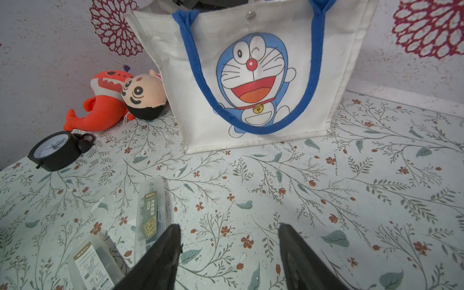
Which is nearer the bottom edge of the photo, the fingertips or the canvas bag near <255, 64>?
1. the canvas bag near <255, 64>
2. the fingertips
2.
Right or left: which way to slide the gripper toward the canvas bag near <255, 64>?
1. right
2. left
1.
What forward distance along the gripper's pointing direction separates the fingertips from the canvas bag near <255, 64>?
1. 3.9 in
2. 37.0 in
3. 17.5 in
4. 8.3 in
4.
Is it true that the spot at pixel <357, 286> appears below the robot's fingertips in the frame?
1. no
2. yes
2.
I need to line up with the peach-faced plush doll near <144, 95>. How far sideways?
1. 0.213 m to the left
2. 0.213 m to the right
1.
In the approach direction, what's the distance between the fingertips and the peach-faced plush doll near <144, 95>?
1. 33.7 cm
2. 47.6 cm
1.
